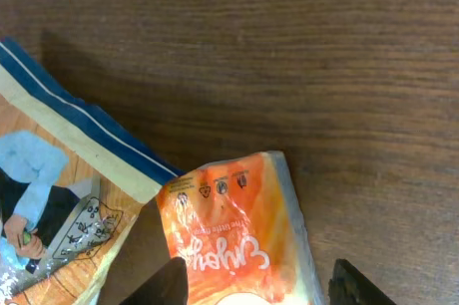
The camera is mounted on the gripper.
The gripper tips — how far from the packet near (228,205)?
About 29 mm.

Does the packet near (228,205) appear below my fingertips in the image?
No.

